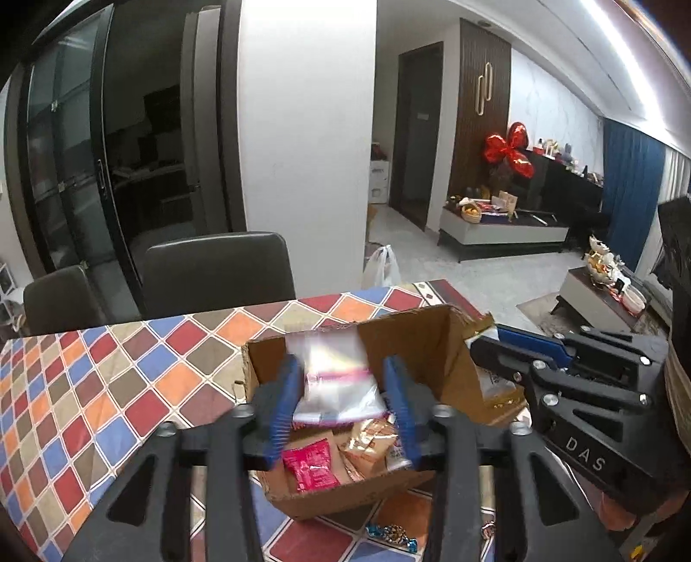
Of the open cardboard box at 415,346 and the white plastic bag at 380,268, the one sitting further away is the white plastic bag.
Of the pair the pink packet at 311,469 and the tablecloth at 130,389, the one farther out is the tablecloth.
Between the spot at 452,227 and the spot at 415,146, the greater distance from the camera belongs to the spot at 415,146.
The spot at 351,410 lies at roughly 4.2 in from the camera.
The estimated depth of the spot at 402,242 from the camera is 96.9 in.
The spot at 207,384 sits 13.8 in from the camera.
